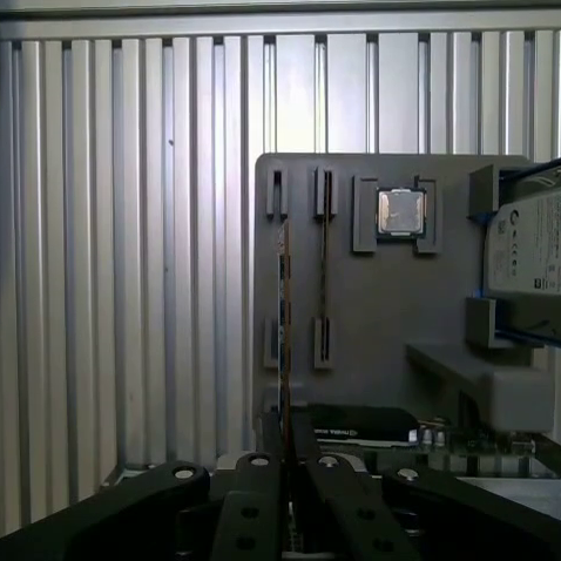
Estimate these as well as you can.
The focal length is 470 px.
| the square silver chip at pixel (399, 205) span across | 33mm |
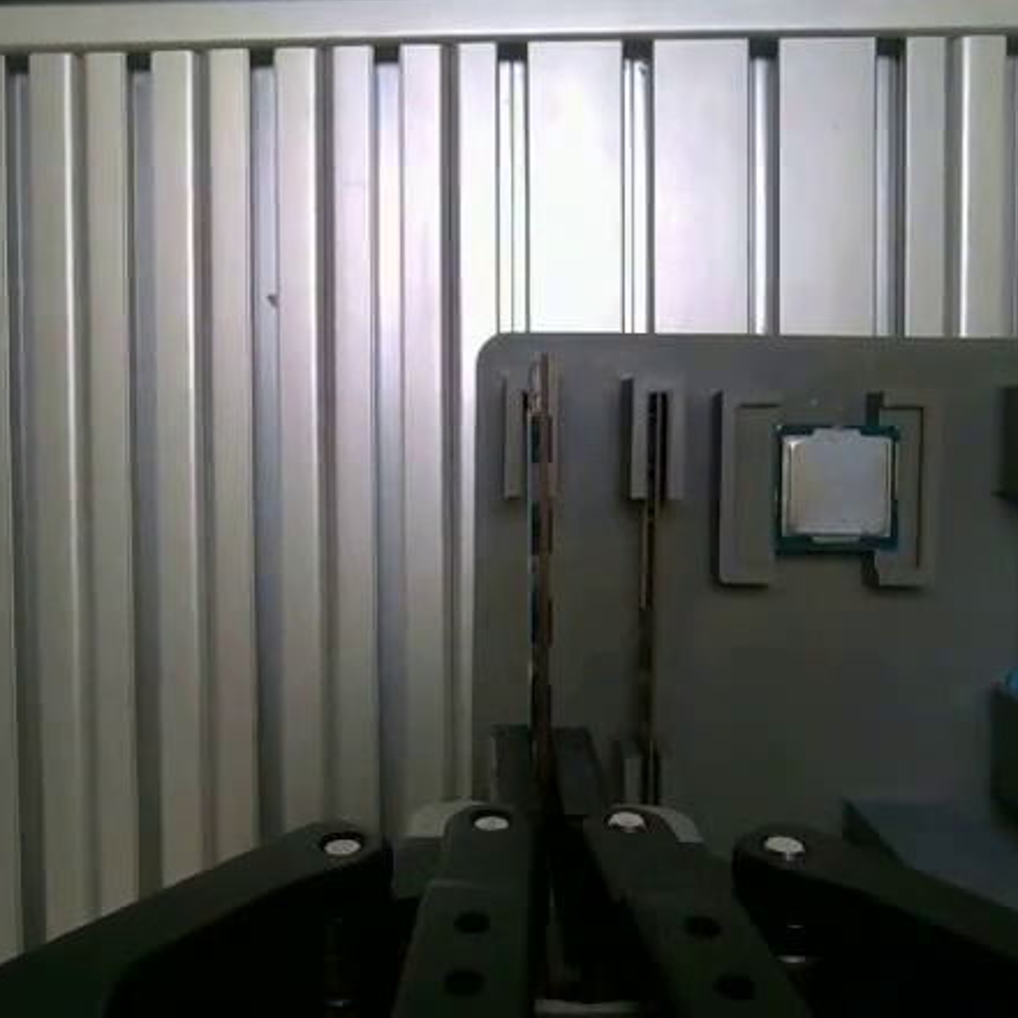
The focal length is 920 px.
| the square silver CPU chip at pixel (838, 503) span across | 34mm |
